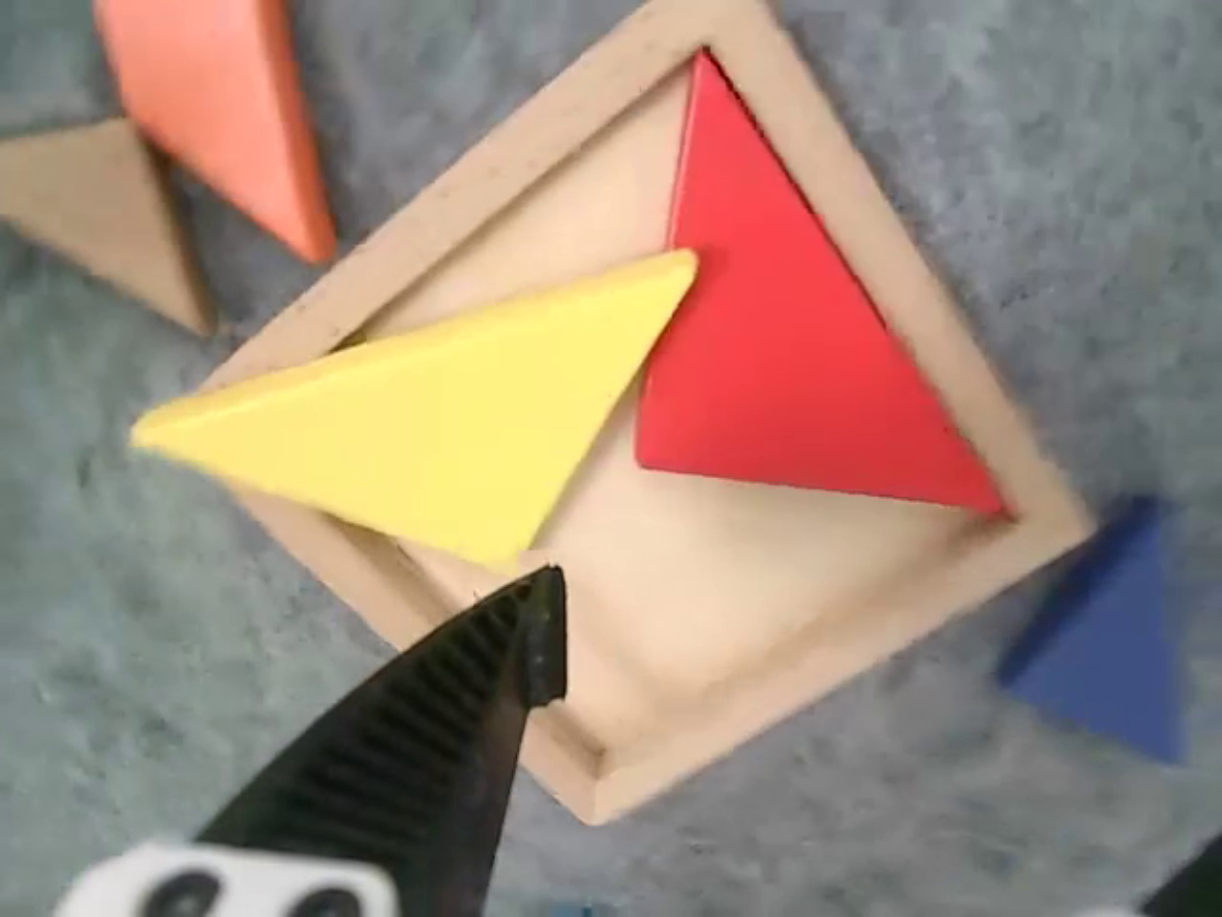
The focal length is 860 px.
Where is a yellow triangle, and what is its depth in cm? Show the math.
Position in the image: (438, 419)
Edges: (408, 332), (478, 565)
Span in pixels = √((478 - 408)² + (565 - 332)²) = 243 px
Real span ≈ 4.6 cm
Distance from the camera = focal length · real span / span in pixels = 860 · 4.6 / 243 = 16.3 cm
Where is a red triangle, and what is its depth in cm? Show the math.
Position in the image: (783, 365)
Edges: (636, 424), (856, 278)
Span in pixels = √((856 - 636)² + (424 - 278)²) = 264 px
Real span ≈ 4.5 cm
Distance from the camera = focal length · real span / span in pixels = 860 · 4.5 / 264 = 14.7 cm
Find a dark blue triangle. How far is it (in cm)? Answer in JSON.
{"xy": [1108, 640], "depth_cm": 17.5}
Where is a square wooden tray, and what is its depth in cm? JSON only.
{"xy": [898, 287], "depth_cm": 14.7}
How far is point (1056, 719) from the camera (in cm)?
19.4
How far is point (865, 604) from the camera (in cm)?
17.4
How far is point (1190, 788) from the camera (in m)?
0.201
